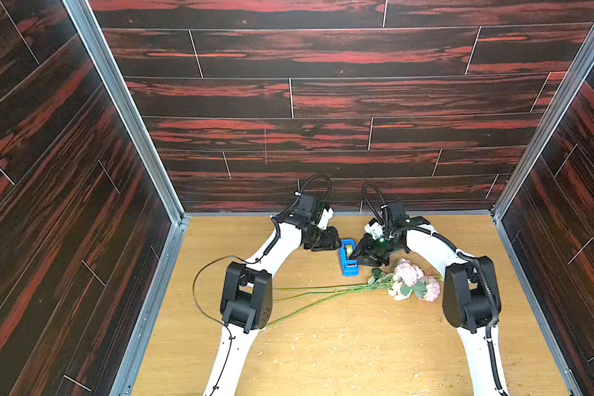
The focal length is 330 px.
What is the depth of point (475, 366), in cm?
65.3
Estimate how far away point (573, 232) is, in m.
0.884
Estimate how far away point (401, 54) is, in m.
0.812
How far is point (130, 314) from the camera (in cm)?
96.5
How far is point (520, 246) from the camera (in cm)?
112.3
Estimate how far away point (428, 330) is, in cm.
93.8
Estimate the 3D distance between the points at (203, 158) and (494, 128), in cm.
87.7
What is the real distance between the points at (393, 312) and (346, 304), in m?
0.141
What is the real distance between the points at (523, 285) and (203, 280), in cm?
97.9
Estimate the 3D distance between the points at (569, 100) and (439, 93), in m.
0.350
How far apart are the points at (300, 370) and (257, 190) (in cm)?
60.8
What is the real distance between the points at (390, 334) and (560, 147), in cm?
70.3
